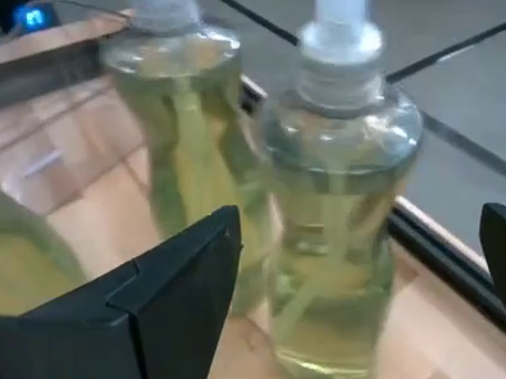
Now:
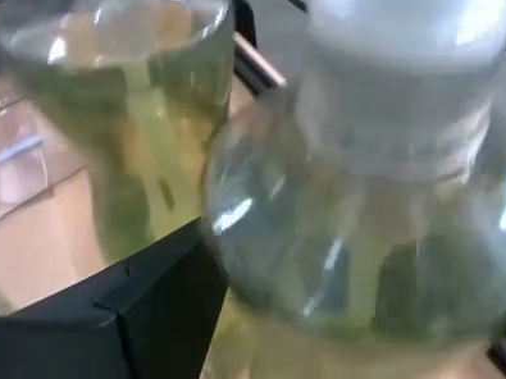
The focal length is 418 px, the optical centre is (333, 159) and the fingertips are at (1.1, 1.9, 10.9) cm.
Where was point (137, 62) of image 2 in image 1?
[183, 75]
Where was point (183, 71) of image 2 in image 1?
[211, 80]
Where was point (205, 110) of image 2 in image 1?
[222, 108]
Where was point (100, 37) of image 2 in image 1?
[163, 61]
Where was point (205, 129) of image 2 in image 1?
[219, 119]
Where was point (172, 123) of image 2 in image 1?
[201, 113]
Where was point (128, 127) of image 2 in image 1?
[175, 116]
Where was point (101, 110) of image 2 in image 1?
[162, 103]
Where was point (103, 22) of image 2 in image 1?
[165, 52]
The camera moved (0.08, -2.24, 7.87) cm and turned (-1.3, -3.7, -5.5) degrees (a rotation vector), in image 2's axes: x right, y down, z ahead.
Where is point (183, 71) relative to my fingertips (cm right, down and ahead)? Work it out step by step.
Match in image 1: (211, 80)
Lens distortion: small
Corrected for the turn = (211, 80) rotated by (1.3, 3.7, 5.5) degrees = (248, 62)
Disparity in x = 248 - 183 = 65 px
Pixels from centre = 248 - 333 = -85 px
Depth = (focal length * move right - pixels from centre * move ahead) / disparity = (418 * 0.08 - (-85) * 7.87) / 65 = (33.44 - (-668.95)) / 65 = 702.39 / 65 = 10.8 cm
Right of the camera = (x - centre x) * depth / focal length = (183 - 333) * 10.8 / 418 = -3.9 cm
Down from the camera = (y - centre y) * depth / focal length = (71 - 159) * 10.8 / 418 = -2.3 cm
From the fingertips = (right, down, depth) - fingertips = (-3.9, -2.3, 10.8) - (1.1, 1.9, 10.9) = (-5.0, -4.2, -0.1) cm
Would closing now pinch that exact spot? no
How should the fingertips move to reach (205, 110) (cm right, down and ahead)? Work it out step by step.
Match in image 1: (222, 108)
Lens distortion: small
Corrected for the turn = (222, 108) rotated by (1.3, 3.7, 5.5) degrees = (256, 90)
Disparity in x = 256 - 205 = 51 px
Pixels from centre = 256 - 333 = -77 px
Depth = (focal length * move right - pixels from centre * move ahead) / disparity = (418 * 0.08 - (-77) * 7.87) / 51 = (33.44 - (-605.99)) / 51 = 639.43 / 51 = 12.5 cm
Right of the camera = (x - centre x) * depth / focal length = (205 - 333) * 12.5 / 418 = -3.8 cm
Down from the camera = (y - centre y) * depth / focal length = (110 - 159) * 12.5 / 418 = -1.5 cm
From the fingertips = (right, down, depth) - fingertips = (-3.8, -1.5, 12.5) - (1.1, 1.9, 10.9) = (-4.9, -3.4, 1.6) cm
Would closing now pinch that exact spot? no
